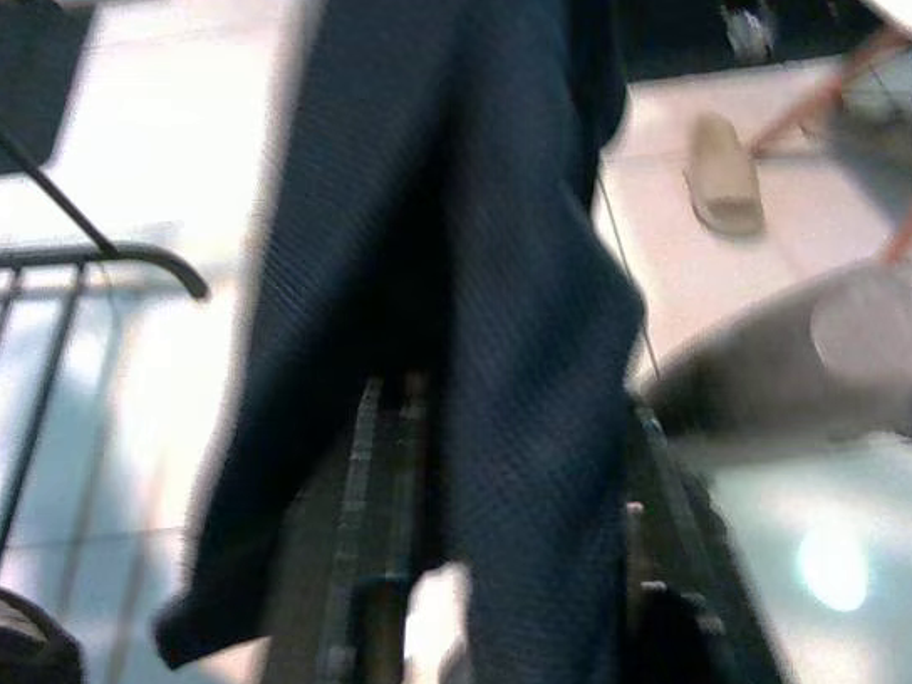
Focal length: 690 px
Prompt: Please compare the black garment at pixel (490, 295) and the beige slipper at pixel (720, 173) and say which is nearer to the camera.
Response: The black garment

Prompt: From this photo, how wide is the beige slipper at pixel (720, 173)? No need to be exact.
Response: 100 mm

